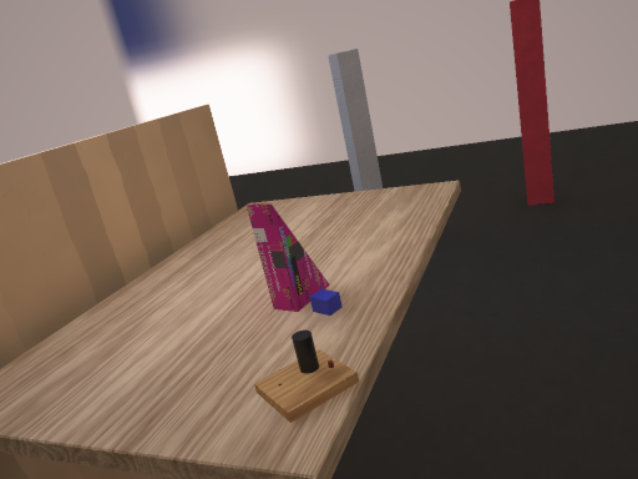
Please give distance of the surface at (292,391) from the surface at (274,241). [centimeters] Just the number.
26.3
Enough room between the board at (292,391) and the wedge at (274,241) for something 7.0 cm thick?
Yep.
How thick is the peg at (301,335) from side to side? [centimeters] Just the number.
2.5
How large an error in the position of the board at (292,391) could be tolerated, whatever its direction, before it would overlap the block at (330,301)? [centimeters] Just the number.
11.4
